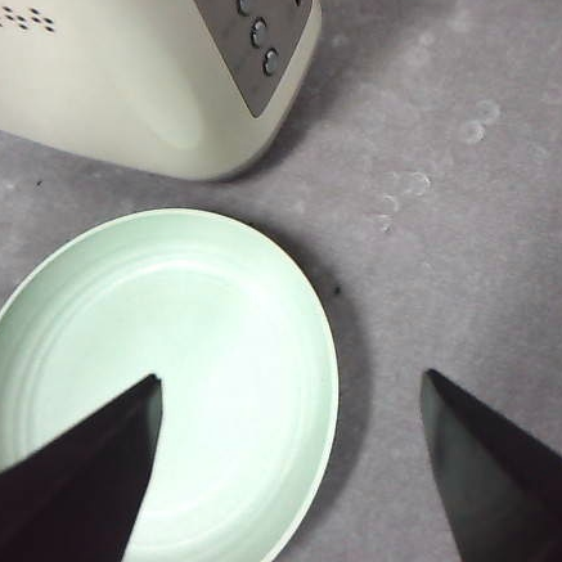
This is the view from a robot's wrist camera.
Q1. Self-check: in my camera frame, up or down to aim at the toaster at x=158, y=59?
A1. up

Q2. How far is the toaster beyond where the jaws currently end, along the gripper axis in millimetres? A rough figure will do. Just the number.
A2. 154

Q3. Is the plate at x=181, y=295 within a radius of 380 mm around the gripper fingertips? (Y/N)
A3. Y

Q4. How far do the fingertips need to slide left or right to match up with the toaster in millimetres? A rough figure will do. Just the number. Count right as positive.
A4. -56

